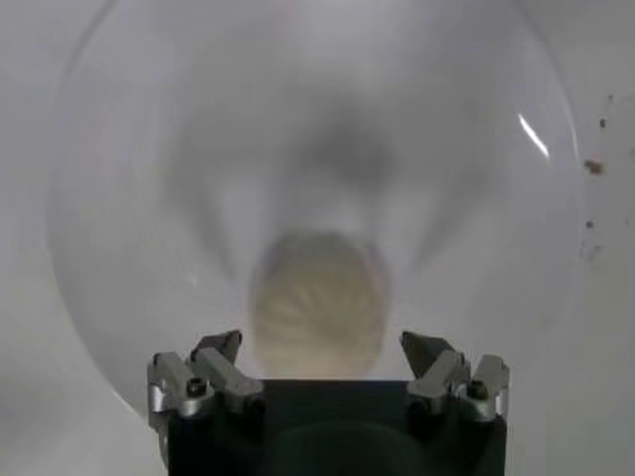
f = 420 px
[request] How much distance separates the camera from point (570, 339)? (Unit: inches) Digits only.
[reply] 12.2
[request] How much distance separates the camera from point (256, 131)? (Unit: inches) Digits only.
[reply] 10.0
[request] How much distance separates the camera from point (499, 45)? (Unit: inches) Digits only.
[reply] 10.1
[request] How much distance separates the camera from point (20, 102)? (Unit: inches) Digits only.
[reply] 9.2
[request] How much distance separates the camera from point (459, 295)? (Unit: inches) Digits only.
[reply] 11.3
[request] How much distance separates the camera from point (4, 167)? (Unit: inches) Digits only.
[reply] 9.3
